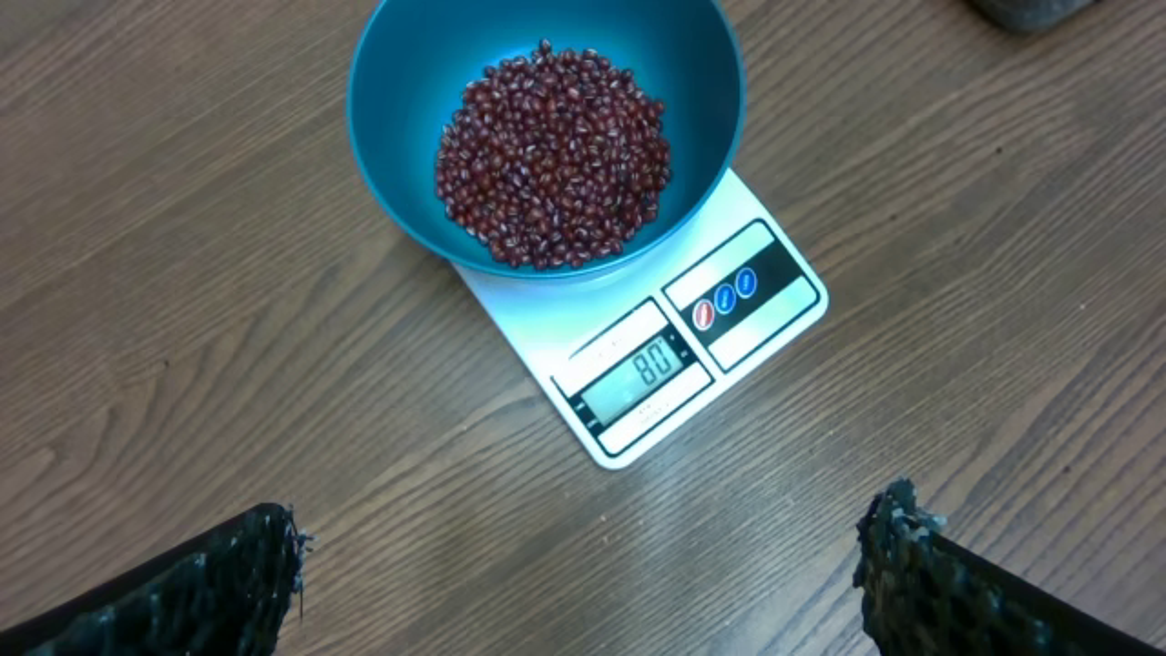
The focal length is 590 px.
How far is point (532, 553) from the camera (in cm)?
30.6
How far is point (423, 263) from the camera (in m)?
0.341
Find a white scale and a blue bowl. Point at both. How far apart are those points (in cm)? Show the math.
White scale: pixel (638, 338), depth ≈ 30.7 cm
Blue bowl: pixel (430, 42), depth ≈ 28.4 cm
Offset across the image ≈ 17.6 cm
Depth offset = 30.7 - 28.4 = 2.3 cm
Straight-line distance = √(offset across the image² + depth offset²) = √(17.6² + 2.3²) = 17.7 cm
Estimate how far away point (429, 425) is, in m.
0.321
